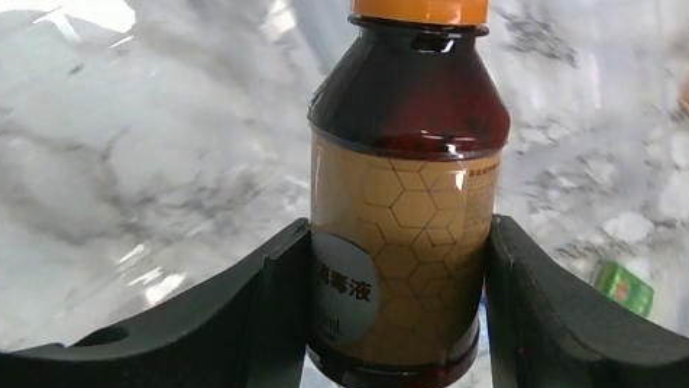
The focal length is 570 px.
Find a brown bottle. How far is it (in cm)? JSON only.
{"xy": [407, 115], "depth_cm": 10.8}
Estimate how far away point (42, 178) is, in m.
0.245
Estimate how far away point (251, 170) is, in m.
0.292
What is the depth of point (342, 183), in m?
0.114
